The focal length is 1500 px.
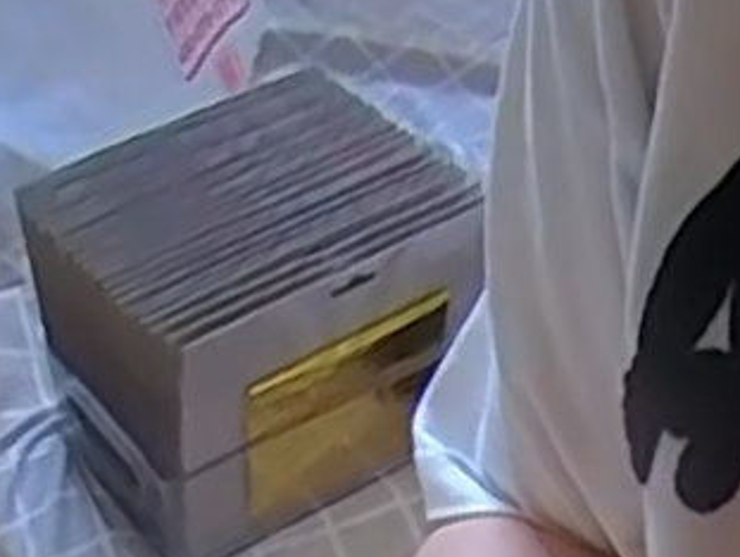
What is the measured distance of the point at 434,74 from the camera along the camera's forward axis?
1.210m

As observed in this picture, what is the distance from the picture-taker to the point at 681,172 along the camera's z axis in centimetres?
26.2

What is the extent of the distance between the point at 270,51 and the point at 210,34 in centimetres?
13.0

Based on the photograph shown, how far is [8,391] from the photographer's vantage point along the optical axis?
870 millimetres

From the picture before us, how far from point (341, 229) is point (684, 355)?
18.63 inches

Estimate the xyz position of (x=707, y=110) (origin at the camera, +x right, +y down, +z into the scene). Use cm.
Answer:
(5.9, -2.9, 25.9)

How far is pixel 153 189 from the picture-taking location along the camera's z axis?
0.758 m

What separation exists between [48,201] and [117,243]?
64mm

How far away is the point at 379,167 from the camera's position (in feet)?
2.579

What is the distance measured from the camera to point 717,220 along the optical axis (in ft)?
0.861

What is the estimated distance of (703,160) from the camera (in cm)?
26.1

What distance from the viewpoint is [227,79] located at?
113.4cm

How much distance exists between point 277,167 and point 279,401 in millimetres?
123

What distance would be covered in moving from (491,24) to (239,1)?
0.245 m

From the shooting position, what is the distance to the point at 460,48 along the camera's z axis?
124.5cm

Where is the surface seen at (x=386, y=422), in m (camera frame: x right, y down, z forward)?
(0.009, 0.080, 0.826)

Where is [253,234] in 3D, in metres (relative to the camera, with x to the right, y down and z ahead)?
(-0.056, -0.021, 0.730)
